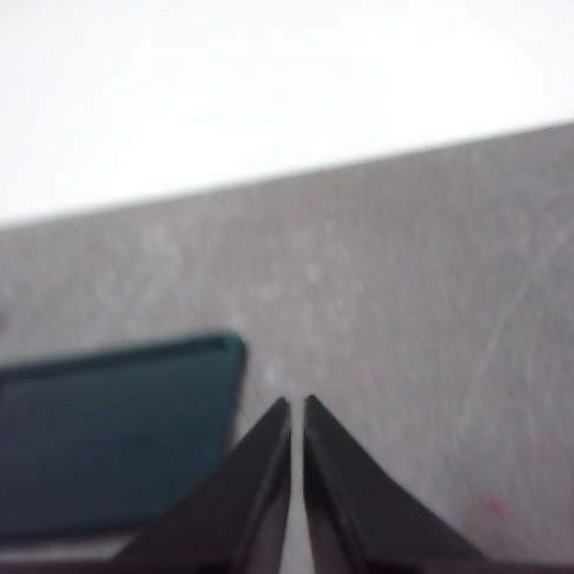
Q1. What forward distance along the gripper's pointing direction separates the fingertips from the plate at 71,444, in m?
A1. approximately 0.183m

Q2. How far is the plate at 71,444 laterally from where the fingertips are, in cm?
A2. left 14.4cm

